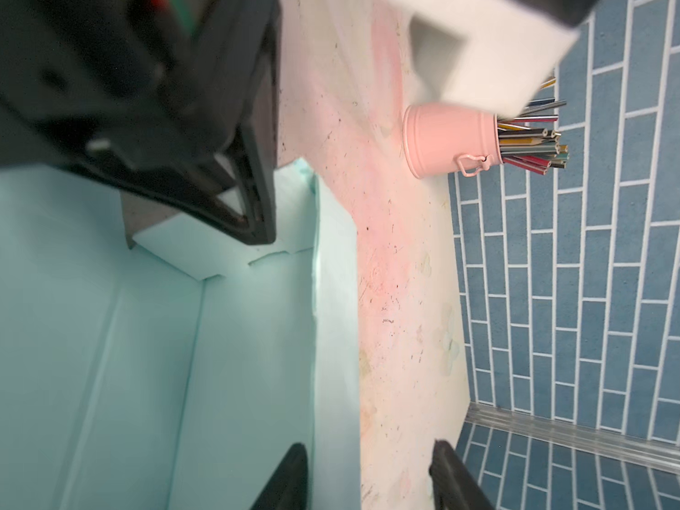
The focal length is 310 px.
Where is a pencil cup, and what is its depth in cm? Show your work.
Location: (451, 136)
Endpoints: (403, 141), (497, 138)
Span in pixels = √((497 - 403)² + (141 - 138)²) = 94 px
Real span ≈ 11.5 cm
Distance from the camera = focal length × real span / span in pixels = 310 × 11.5 / 94 = 37.9 cm
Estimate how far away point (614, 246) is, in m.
0.53
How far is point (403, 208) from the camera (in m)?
0.42
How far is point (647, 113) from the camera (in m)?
0.45
